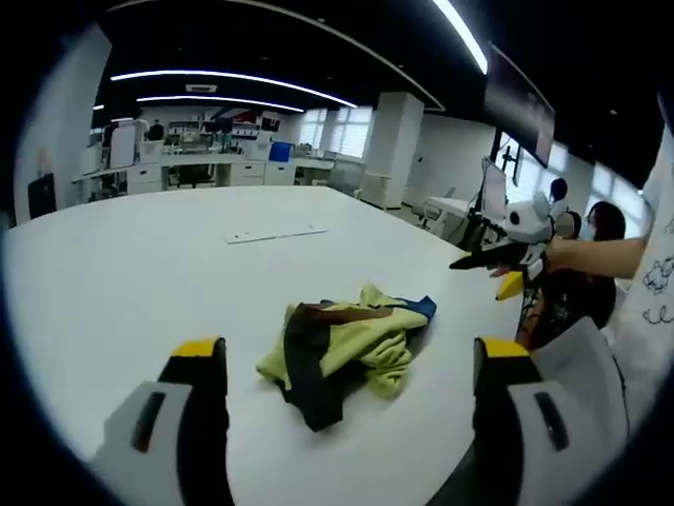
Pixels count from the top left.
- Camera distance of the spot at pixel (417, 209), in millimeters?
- approximately 5050 mm
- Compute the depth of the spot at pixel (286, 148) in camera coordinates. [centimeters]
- approximately 253.3 cm
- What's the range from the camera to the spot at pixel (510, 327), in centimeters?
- approximately 37.6 cm
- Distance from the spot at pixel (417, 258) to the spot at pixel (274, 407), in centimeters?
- approximately 53.7 cm
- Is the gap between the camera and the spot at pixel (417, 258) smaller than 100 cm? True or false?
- true
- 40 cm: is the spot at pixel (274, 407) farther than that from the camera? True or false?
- false
